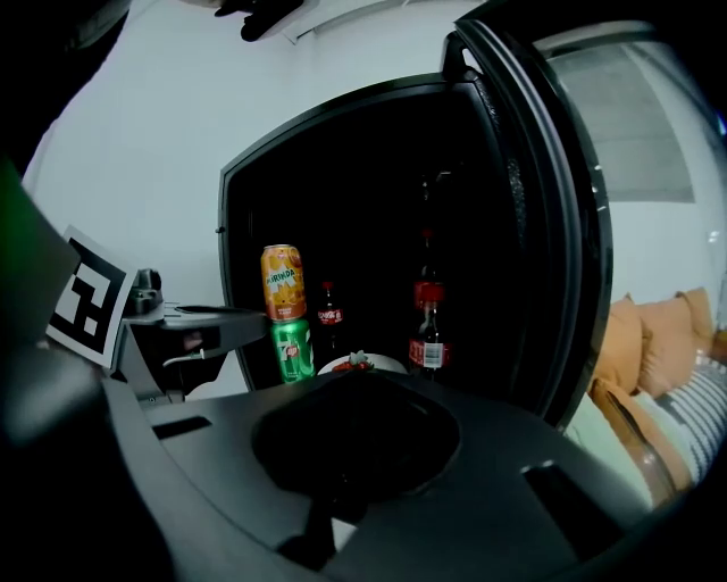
Point column 273, row 343 has a depth from the camera of 242 millimeters.
Point column 270, row 267 has a depth from the camera of 219 millimeters.
Point column 277, row 248 has a depth from the camera of 221 millimeters.
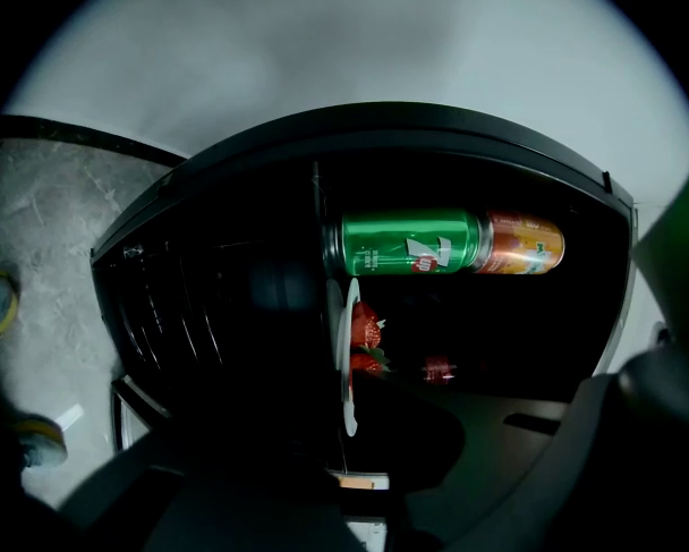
Point column 478, row 231 has a depth from the camera of 104 millimeters.
Point column 448, row 219 has a depth from the camera of 106 millimeters.
Point column 498, row 268 has a depth from the camera of 112 millimeters.
